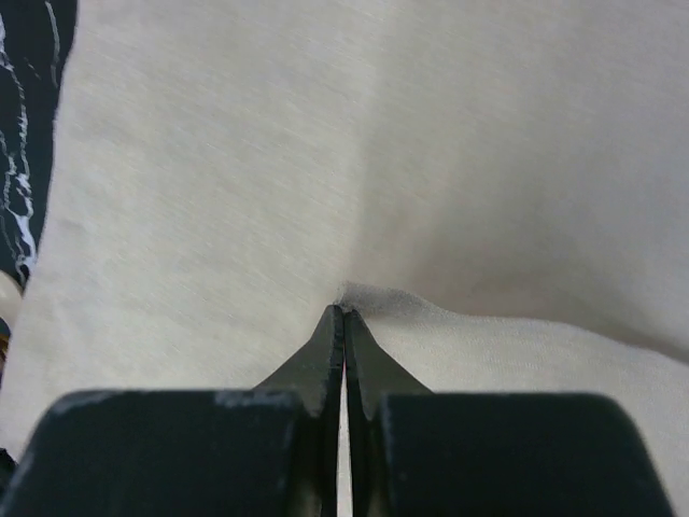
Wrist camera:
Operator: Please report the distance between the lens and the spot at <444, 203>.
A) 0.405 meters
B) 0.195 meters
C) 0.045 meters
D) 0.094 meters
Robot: B
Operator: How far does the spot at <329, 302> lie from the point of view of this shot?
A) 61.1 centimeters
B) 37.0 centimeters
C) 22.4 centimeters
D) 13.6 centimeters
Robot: C
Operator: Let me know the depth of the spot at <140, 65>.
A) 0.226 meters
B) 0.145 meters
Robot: A
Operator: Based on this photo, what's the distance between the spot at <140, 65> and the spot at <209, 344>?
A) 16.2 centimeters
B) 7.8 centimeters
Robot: A
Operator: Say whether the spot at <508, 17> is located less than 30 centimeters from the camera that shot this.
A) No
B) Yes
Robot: B
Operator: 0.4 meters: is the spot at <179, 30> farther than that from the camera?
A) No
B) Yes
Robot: A
